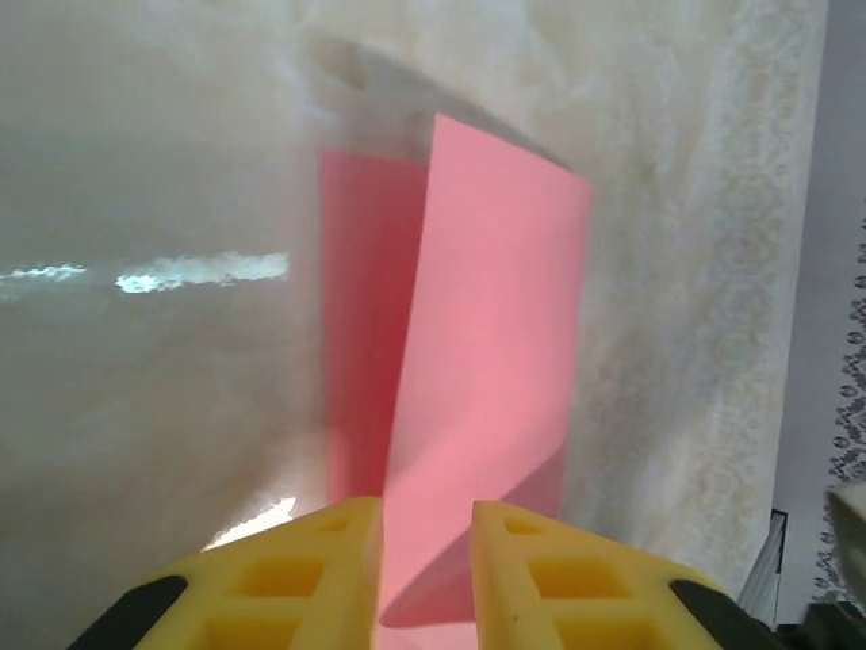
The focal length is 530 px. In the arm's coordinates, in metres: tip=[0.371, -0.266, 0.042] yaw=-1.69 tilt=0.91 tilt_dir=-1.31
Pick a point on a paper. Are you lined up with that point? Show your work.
Paper: at (485, 276)
Where the gripper would land if it went straight down: (331, 480)
Gap right in the image ≈ 0.048 m
Gap up in the image ≈ 0.041 m
Image right, in the arm's axes = (cos(yaw), sin(yaw)) = (cos(-1.69), sin(-1.69)) = (-0.119, -0.993)
Image up, in the arm's axes = (-sin(yaw), cos(yaw)) = (0.993, -0.119)
Move = gap right · image right + gap up · image up = 0.048 · (-0.119, -0.993) + 0.041 · (0.993, -0.119) = (0.035, -0.053) m
New position = tip + move = (0.371, -0.266) + (0.035, -0.053) = (0.406, -0.319) m
Length of the move = √(0.035² + (-0.053)²) = 0.064 m
Lined up (within 0.02 m)? 0.064 ≥ 0.02, so no
